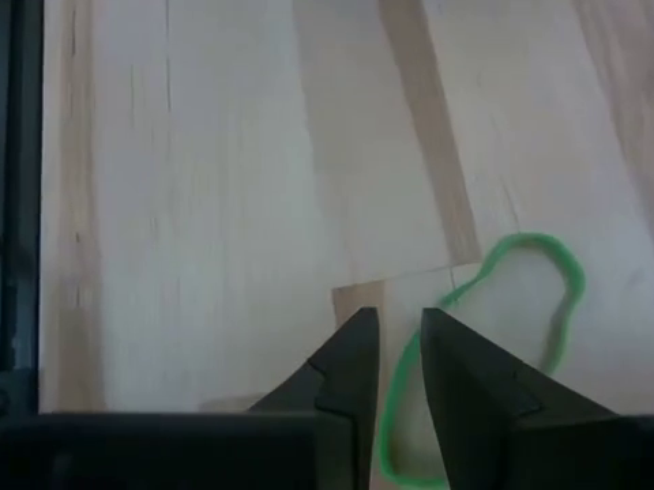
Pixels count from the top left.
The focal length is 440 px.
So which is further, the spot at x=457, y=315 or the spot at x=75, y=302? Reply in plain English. the spot at x=75, y=302
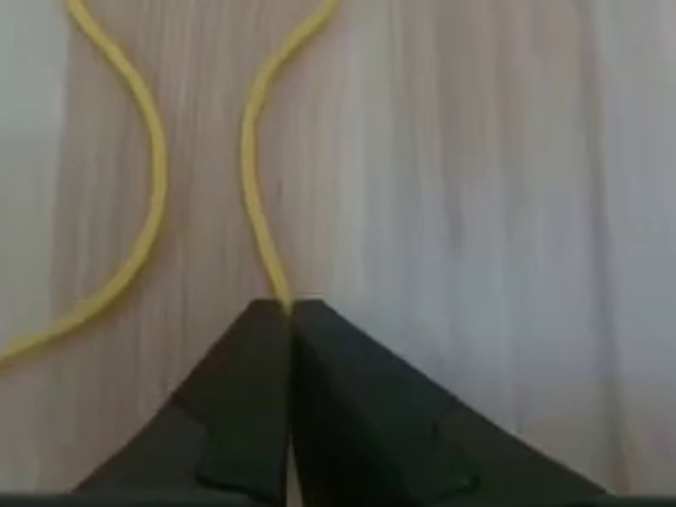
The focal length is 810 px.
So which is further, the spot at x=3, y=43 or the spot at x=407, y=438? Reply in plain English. the spot at x=3, y=43
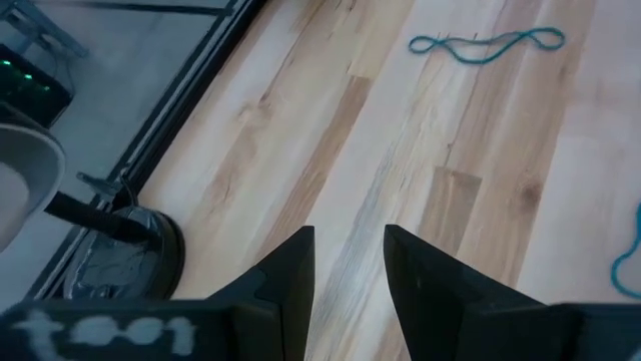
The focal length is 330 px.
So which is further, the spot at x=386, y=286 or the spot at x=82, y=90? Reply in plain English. the spot at x=82, y=90
